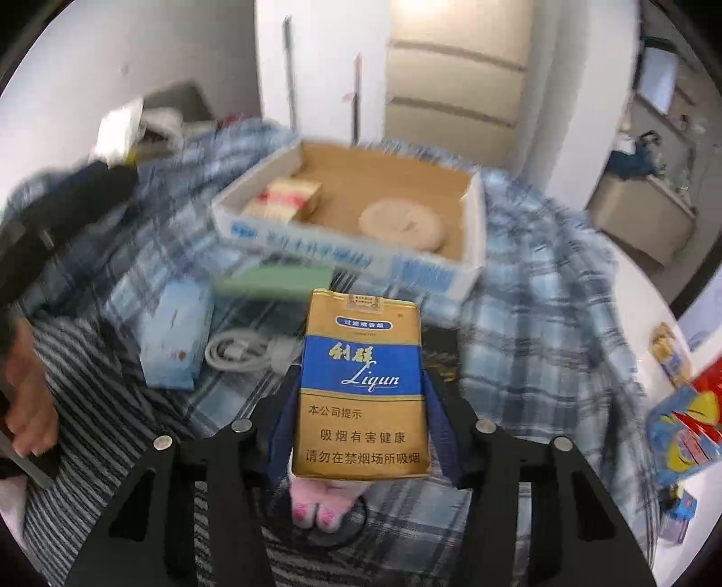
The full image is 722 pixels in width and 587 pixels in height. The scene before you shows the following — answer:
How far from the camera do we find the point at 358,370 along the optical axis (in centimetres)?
11.0

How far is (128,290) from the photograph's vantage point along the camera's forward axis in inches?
7.73

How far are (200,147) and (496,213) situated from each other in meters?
0.47

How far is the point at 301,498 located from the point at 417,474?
2.38 inches

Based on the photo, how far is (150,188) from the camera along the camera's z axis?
29.1cm

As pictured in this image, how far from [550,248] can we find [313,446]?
0.30 m

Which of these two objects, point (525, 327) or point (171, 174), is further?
point (171, 174)

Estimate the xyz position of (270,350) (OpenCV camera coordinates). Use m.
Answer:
(-0.055, 0.030, 0.161)

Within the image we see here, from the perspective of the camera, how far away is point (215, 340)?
0.564 feet

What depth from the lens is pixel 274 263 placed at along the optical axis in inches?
9.22

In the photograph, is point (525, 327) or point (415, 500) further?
point (525, 327)

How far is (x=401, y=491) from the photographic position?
0.13 metres

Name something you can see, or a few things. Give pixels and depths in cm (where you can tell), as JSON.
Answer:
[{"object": "tissue pack", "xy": [173, 333], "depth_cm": 15.8}, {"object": "coiled cable", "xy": [239, 349]}, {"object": "carton", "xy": [288, 199], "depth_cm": 25.8}, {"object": "box", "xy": [473, 235]}, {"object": "round puff", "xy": [401, 223], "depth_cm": 25.3}, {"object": "cigarette pack", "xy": [361, 388], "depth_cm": 10.6}]

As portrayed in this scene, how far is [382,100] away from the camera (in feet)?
4.14

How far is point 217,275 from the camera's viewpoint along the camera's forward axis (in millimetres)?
225

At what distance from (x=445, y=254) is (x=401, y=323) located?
0.15 metres

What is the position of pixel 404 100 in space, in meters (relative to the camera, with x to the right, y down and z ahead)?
(0.172, -0.777, 0.861)

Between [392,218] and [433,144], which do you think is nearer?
[392,218]
